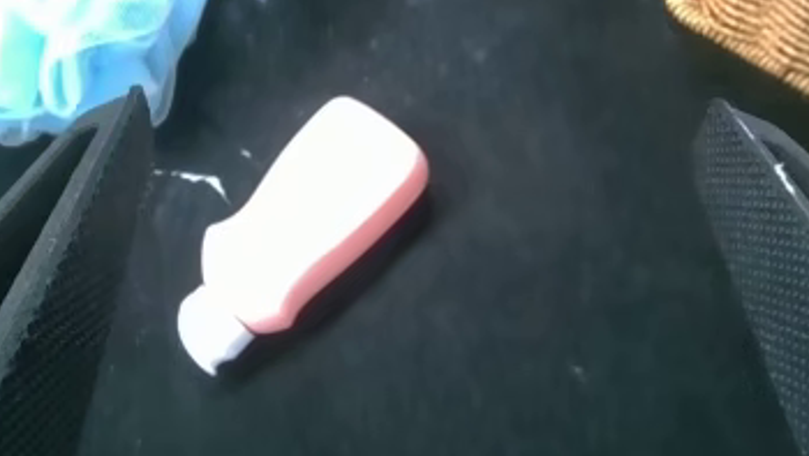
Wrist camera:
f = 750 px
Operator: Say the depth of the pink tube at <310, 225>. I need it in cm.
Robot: 28.6cm
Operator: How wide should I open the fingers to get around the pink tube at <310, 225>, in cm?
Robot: 4.4cm
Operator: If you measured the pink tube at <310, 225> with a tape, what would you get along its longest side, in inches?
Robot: 4.5in
